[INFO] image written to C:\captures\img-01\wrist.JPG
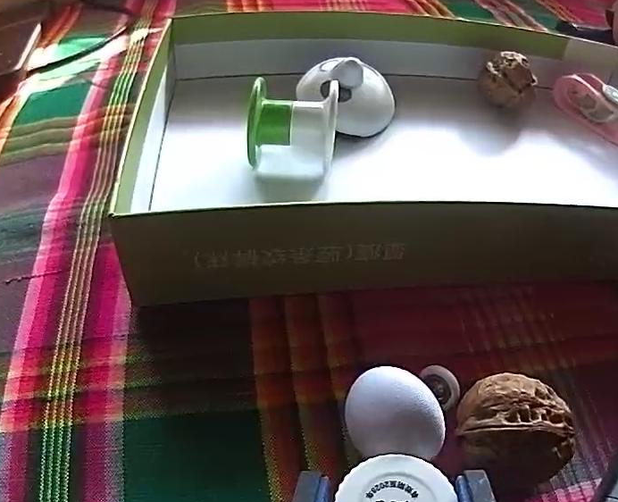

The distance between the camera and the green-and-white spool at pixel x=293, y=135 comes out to 19.5 cm.
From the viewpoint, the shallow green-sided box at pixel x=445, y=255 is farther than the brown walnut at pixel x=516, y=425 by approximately 4.7 cm.
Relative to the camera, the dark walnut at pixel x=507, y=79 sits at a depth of 23.4 cm.
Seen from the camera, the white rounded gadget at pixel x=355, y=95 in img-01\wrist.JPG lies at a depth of 21.9 cm.
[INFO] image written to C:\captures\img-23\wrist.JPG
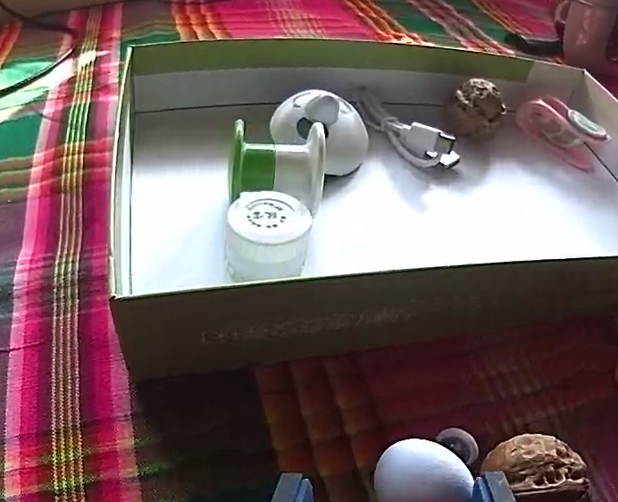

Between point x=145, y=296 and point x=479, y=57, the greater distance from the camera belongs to point x=479, y=57.
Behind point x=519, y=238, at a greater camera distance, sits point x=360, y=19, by 16.0 cm.
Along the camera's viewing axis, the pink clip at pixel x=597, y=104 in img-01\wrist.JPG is 24.2 cm out.
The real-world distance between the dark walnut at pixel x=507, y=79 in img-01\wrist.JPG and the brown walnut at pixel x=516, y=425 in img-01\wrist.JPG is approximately 17.8 cm.
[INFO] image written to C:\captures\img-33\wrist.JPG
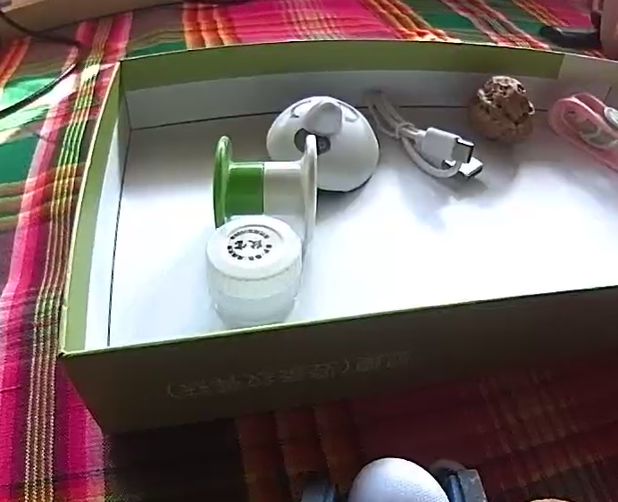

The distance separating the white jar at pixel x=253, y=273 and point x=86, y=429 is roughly 6.1 cm.
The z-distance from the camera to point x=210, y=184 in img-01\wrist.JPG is 20.0 cm.
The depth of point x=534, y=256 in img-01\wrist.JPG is 16.1 cm.
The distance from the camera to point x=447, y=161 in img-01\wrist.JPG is 21.8 cm.
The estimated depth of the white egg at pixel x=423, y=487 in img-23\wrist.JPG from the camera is 11.2 cm.
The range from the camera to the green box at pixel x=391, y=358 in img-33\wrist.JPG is 12.8 cm.
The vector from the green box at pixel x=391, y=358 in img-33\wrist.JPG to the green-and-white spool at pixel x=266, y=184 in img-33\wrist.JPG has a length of 6.7 cm.
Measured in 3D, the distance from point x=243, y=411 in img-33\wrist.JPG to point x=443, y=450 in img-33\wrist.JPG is 5.2 cm.
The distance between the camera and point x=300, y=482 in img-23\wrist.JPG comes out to 10.4 cm.
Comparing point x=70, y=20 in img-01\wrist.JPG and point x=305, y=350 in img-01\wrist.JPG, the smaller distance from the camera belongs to point x=305, y=350 in img-01\wrist.JPG.
